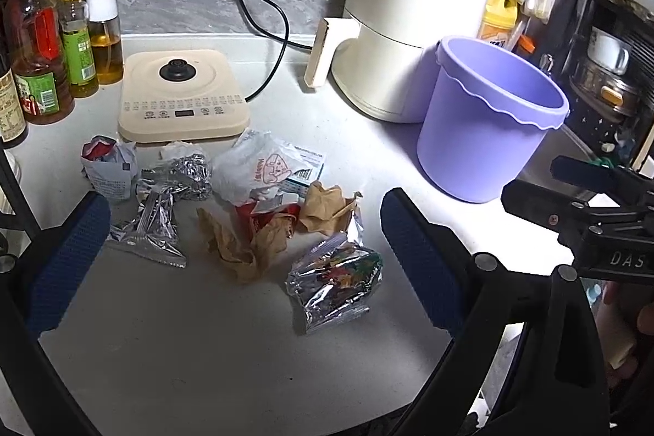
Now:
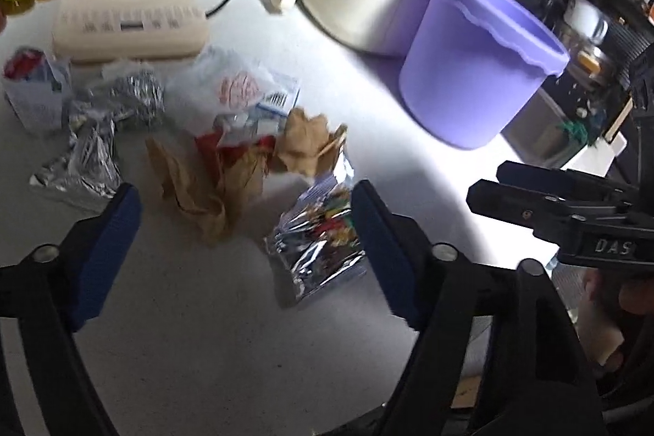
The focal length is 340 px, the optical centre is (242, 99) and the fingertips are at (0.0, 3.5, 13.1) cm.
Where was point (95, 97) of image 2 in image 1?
[157, 175]
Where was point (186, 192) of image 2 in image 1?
[226, 247]
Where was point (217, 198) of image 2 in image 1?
[250, 251]
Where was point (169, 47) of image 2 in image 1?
[216, 130]
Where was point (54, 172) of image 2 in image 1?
[125, 231]
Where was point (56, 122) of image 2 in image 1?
[126, 194]
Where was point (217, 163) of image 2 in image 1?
[251, 226]
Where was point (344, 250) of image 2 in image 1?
[348, 291]
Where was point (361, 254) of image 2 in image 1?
[363, 291]
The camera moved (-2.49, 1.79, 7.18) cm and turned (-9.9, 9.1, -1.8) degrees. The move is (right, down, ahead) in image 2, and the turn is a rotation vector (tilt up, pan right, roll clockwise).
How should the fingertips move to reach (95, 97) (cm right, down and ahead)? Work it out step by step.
Same point in image 1: (157, 175)
Lens distortion: too large to triangulate
Depth ≈ 24.1 cm
Right of the camera ≈ -11.2 cm
Down from the camera ≈ -0.1 cm
From the fingertips = (right, down, depth) − fingertips = (-11.2, -0.1, 24.1) − (0.0, 3.5, 13.1) = (-11.2, -3.6, 11.0) cm
Between the fingers? no
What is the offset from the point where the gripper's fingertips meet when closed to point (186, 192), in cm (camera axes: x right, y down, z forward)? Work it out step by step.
Same point in image 1: (226, 247)
Lens distortion: small
Corrected for the turn = (226, 247) rotated by (9.9, -9.1, 1.8) degrees = (170, 182)
Parallax in x = 170 − 186 = -16 px
Pixels from centre = 170 − 242 = -72 px
Depth = (focal length × move right − pixels from centre × move ahead) ÷ parallax = (340 × (-2.49) − (-72) × 7.18) ÷ (-16) = (-846.6 − (-516.96)) ÷ (-16) = -329.64 ÷ (-16) = 20.6 cm
Right of the camera ≈ -3.6 cm
Down from the camera ≈ 5.9 cm
From the fingertips = (right, down, depth) − fingertips = (-3.6, 5.9, 20.6) − (0.0, 3.5, 13.1) = (-3.6, 2.4, 7.5) cm
Between the fingers? no
